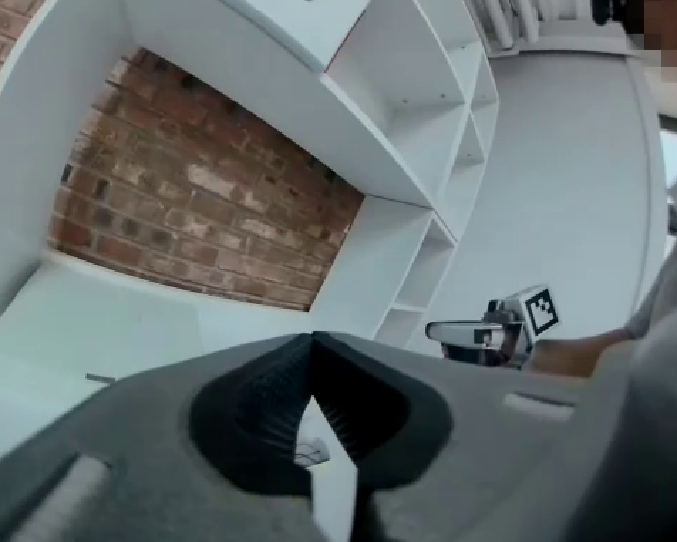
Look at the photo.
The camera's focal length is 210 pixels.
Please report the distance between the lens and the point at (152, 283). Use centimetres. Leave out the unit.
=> 36.5
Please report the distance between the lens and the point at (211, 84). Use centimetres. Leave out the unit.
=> 26.8
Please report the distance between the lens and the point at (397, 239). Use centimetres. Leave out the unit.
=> 54.4
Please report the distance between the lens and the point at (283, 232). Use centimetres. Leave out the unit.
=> 60.3
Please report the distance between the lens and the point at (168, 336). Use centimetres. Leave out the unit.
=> 30.3
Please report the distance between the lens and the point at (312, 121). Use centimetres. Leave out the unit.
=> 31.0
